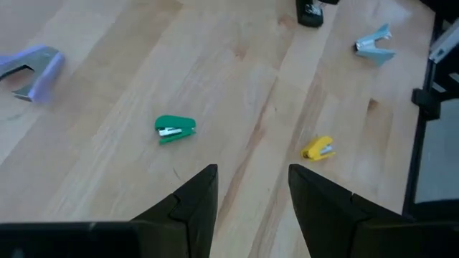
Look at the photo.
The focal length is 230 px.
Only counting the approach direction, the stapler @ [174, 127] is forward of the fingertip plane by 116 mm.
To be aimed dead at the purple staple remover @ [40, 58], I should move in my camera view up.
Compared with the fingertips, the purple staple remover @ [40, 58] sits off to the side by 179 mm to the left.
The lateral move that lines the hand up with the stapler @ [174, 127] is 65 mm to the left.
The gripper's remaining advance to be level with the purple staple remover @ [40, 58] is 116 mm.
